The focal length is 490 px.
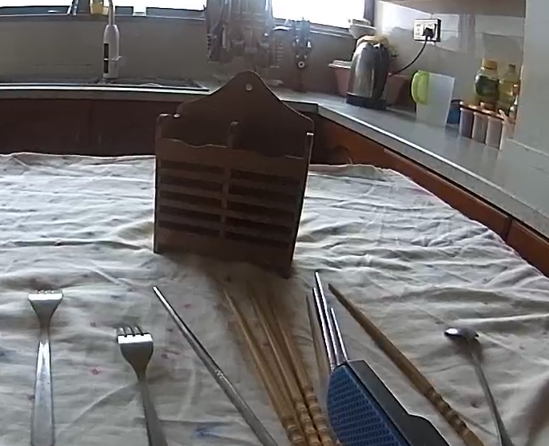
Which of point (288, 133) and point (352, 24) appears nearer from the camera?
point (288, 133)

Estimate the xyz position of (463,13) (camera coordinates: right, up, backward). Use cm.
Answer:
(75.0, 74.2, -162.7)

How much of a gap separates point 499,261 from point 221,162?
39.3cm

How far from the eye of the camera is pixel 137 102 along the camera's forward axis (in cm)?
141.2

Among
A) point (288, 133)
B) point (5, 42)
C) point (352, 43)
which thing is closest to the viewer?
point (288, 133)

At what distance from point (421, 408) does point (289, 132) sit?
29.9 cm

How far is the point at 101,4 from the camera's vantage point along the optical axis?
69.05 inches

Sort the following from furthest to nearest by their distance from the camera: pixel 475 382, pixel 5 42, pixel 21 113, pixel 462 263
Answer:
pixel 5 42
pixel 21 113
pixel 462 263
pixel 475 382

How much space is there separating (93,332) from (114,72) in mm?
1615

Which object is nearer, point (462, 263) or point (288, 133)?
point (288, 133)

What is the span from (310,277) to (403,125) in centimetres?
98.2

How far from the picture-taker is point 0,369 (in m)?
0.277

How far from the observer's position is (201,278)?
45.1 centimetres

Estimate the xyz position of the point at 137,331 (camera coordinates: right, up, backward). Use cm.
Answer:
(-10.0, -8.1, -35.1)

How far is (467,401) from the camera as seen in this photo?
334 millimetres

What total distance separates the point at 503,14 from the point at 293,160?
137.6 centimetres

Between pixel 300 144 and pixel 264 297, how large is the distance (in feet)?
0.537

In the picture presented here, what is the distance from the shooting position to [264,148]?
0.511 m

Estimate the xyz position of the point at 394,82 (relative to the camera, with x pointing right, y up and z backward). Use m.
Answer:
(0.503, 0.541, -1.888)

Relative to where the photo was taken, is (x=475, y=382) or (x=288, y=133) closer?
(x=475, y=382)

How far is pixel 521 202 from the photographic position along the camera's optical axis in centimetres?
72.5

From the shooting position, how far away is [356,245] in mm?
591

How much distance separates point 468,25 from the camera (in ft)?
5.264
